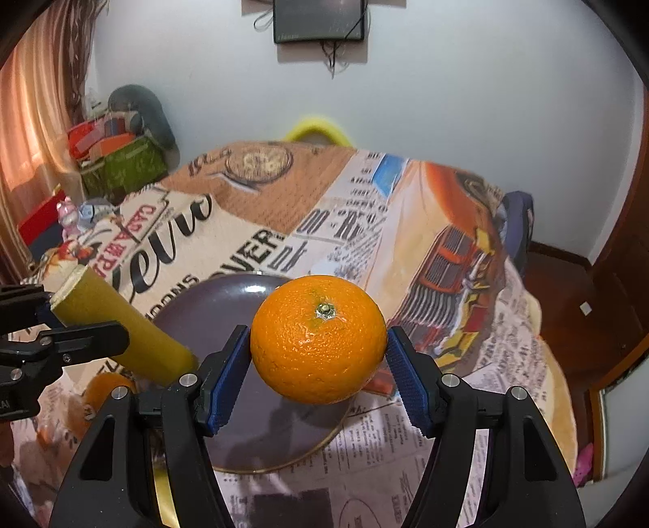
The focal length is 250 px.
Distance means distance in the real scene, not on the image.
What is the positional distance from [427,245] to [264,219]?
9.05 inches

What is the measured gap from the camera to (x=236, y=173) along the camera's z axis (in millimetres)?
410

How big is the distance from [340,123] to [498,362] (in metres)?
1.164

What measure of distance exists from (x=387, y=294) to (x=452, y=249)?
120 mm

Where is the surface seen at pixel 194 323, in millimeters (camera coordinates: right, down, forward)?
(-119, 53, 220)

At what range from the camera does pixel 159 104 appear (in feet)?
3.290

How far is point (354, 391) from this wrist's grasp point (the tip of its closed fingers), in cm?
3.7

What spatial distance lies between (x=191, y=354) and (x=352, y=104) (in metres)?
1.174

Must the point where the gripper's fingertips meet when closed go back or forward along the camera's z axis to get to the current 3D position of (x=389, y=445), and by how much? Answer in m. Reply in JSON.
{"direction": "forward", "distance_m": 0.020}

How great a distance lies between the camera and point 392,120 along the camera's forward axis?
3.203 feet

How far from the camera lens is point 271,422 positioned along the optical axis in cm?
16.2

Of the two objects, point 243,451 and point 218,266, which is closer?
point 243,451

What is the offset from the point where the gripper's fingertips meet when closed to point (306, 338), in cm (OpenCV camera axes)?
(-0.5, -1.0, -3.5)

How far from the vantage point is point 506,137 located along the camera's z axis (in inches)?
33.02

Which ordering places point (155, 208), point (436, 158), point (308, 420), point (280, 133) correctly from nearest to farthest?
point (308, 420) < point (155, 208) < point (436, 158) < point (280, 133)

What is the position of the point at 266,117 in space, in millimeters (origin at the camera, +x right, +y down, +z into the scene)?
(-254, -762, 1081)

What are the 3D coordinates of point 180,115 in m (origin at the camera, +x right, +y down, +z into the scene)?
(-0.794, -0.895, 1.098)

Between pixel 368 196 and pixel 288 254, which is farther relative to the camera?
pixel 368 196

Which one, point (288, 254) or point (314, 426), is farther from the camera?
point (288, 254)

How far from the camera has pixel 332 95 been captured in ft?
3.132

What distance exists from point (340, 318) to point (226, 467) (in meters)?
0.133

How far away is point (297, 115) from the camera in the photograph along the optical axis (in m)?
1.055

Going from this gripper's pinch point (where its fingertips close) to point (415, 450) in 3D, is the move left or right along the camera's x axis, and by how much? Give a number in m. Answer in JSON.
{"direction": "right", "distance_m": 0.074}

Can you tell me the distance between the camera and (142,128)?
3.391 ft

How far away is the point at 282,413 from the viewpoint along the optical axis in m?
0.168

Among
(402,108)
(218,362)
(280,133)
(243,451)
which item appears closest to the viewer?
(218,362)

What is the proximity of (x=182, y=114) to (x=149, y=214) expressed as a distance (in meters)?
1.193
